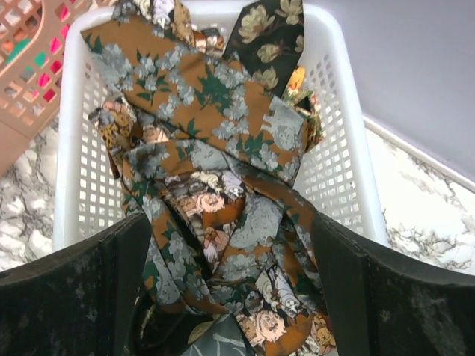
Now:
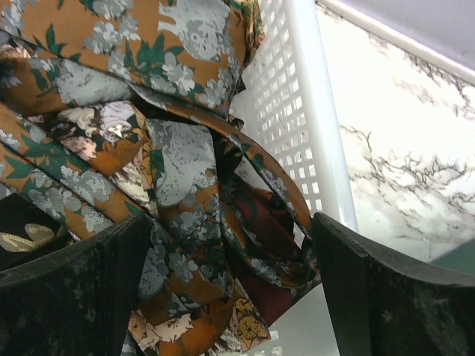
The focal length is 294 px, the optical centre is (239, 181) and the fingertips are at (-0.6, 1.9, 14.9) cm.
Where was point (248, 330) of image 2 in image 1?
[324, 338]
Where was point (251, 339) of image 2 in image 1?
[325, 346]
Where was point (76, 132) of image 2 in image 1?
[209, 189]
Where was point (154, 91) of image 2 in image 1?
[251, 166]
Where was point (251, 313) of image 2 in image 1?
[325, 326]
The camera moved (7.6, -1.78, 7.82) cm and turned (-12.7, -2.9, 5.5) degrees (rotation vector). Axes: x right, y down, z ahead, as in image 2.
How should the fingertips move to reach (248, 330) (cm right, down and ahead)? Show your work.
In image 1: (324, 338)
Lens distortion: small
Without the rotation = (324, 338) rotated by (12.7, 2.9, -5.5) degrees = (343, 255)
Disparity in x = 343 - 248 = 95 px
Pixels from centre = 343 - 239 = 104 px
Depth = (focal length * move right - pixels from centre * move ahead) / disparity = (294 * 7.6 - 104 * 7.82) / 95 = (2234.4 - 813.28) / 95 = 1421.12 / 95 = 15.0 cm
Right of the camera = (x - centre x) * depth / focal length = (248 - 239) * 15.0 / 294 = 0.5 cm
Down from the camera = (y - centre y) * depth / focal length = (330 - 181) * 15.0 / 294 = 7.6 cm
From the fingertips = (right, down, depth) - fingertips = (0.5, 7.6, 15.0) - (-0.6, 1.9, 14.9) = (1.1, 5.7, 0.1) cm
If I closed now, would that point be between the fingertips? no
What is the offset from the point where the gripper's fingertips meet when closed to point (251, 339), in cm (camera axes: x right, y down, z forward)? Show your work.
In image 1: (325, 346)
Lens distortion: small
Without the rotation = (325, 346) rotated by (12.7, 2.9, -5.5) degrees = (344, 262)
Disparity in x = 344 - 251 = 93 px
Pixels from centre = 344 - 239 = 105 px
Depth = (focal length * move right - pixels from centre * move ahead) / disparity = (294 * 7.6 - 105 * 7.82) / 93 = (2234.4 - 821.1) / 93 = 1413.3 / 93 = 15.2 cm
Right of the camera = (x - centre x) * depth / focal length = (251 - 239) * 15.2 / 294 = 0.6 cm
Down from the camera = (y - centre y) * depth / focal length = (339 - 181) * 15.2 / 294 = 8.2 cm
From the fingertips = (right, down, depth) - fingertips = (0.6, 8.2, 15.2) - (-0.6, 1.9, 14.9) = (1.2, 6.3, 0.3) cm
If I closed now, would that point be between the fingertips? no
